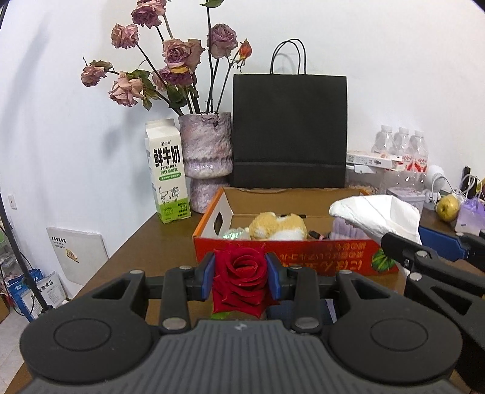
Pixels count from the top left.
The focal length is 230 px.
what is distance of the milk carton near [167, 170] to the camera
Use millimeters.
The distance between the lens and the milk carton near [167, 170] is 483mm.

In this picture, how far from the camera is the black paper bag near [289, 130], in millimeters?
The camera is separated from the black paper bag near [289, 130] by 469mm.

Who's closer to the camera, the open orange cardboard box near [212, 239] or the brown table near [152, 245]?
Between the open orange cardboard box near [212, 239] and the brown table near [152, 245], the one more in the foreground is the open orange cardboard box.

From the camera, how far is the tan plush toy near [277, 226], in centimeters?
Relative to the camera, the tan plush toy near [277, 226] sits at a depth of 36.9cm.

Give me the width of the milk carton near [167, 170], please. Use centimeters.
The real-world width of the milk carton near [167, 170] is close to 7.7cm.

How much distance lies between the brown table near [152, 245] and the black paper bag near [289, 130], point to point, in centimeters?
The distance from the brown table near [152, 245] to the black paper bag near [289, 130] is 37.8cm.

